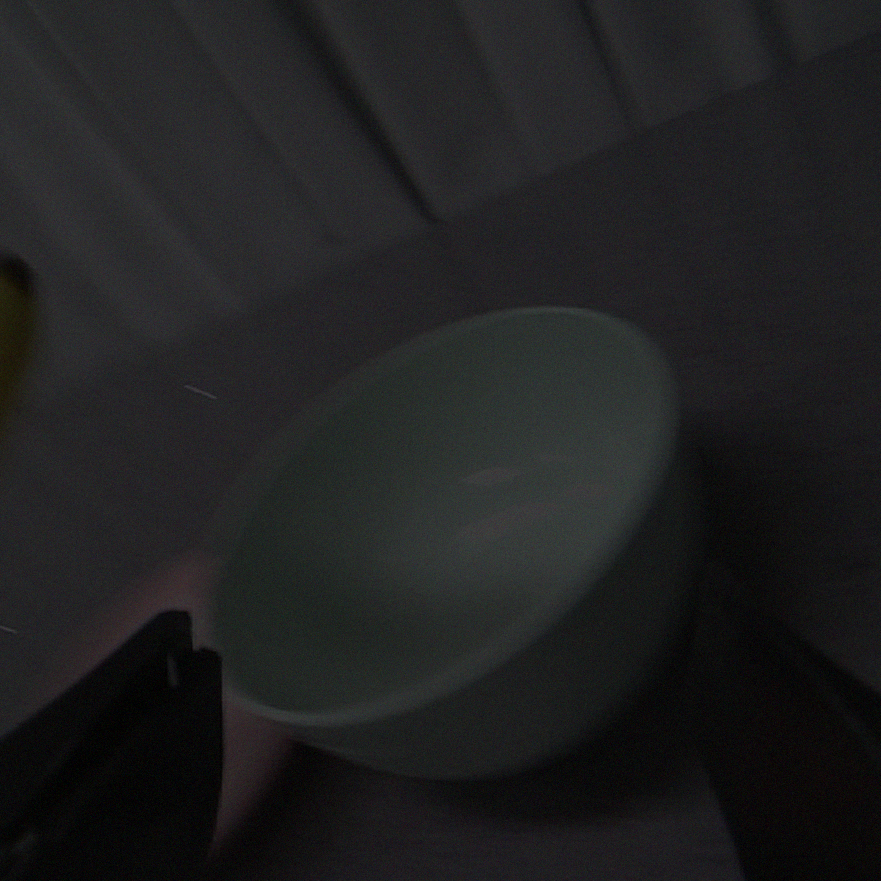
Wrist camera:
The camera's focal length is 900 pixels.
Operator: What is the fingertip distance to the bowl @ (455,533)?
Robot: about 308 mm
